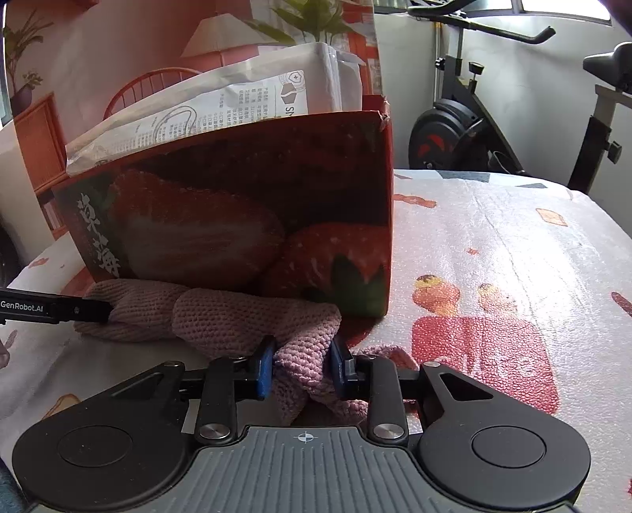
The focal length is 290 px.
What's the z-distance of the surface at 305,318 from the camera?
Looks like 5.8 inches.
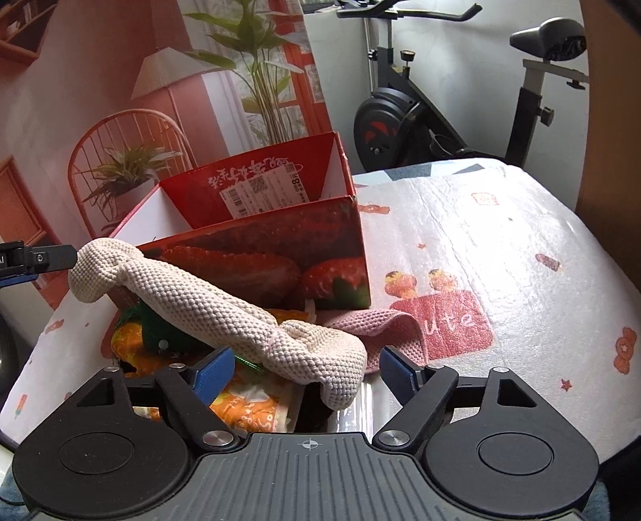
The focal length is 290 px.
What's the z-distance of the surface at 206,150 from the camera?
Looks like 34.0 inches.
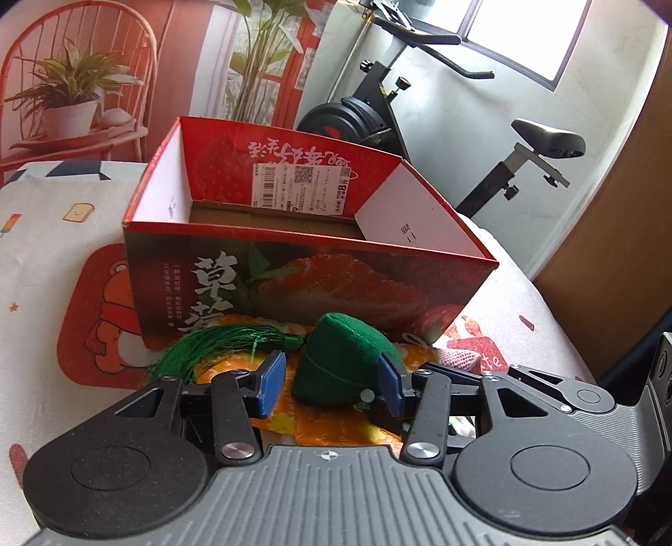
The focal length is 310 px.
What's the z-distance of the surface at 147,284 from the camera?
Looks like 7.2 inches.
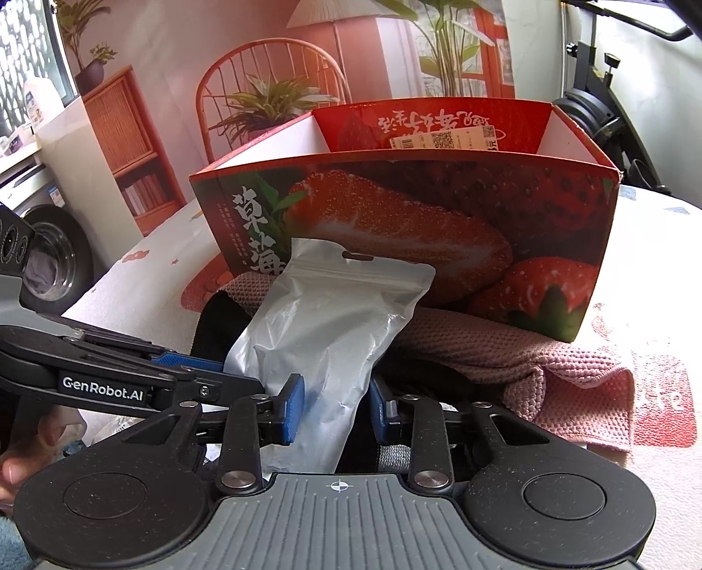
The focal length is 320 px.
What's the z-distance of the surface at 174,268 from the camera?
Looks like 16.0 inches.
